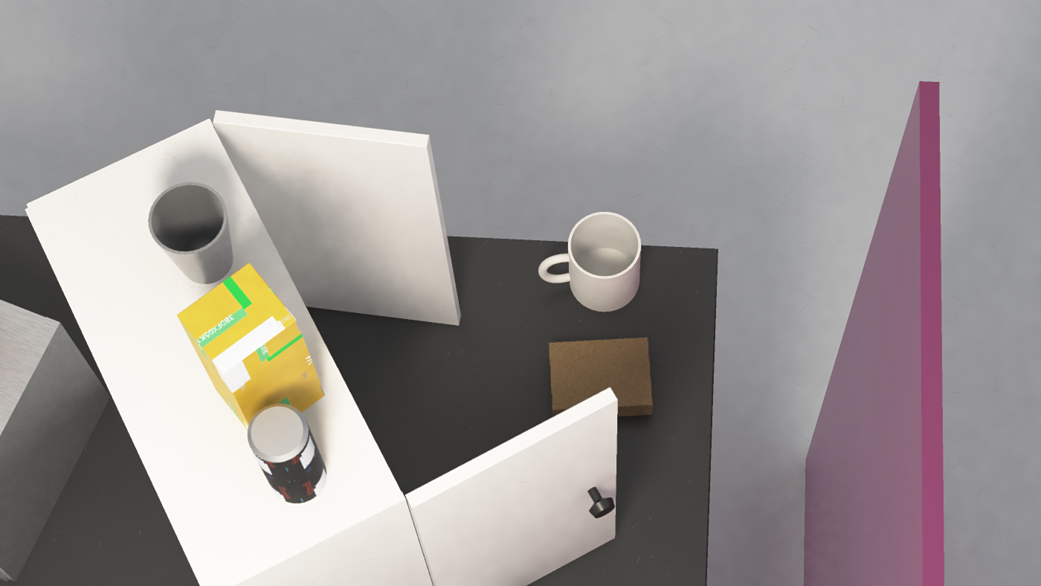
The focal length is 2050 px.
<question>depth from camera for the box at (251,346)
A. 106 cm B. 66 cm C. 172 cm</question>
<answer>C</answer>
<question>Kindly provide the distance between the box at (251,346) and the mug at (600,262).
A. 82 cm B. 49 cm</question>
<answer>A</answer>
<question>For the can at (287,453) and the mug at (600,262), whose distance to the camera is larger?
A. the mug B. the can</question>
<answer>A</answer>
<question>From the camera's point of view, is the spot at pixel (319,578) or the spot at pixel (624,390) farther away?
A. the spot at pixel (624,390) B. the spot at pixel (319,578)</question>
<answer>A</answer>
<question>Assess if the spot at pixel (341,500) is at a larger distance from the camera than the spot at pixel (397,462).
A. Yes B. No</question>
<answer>B</answer>
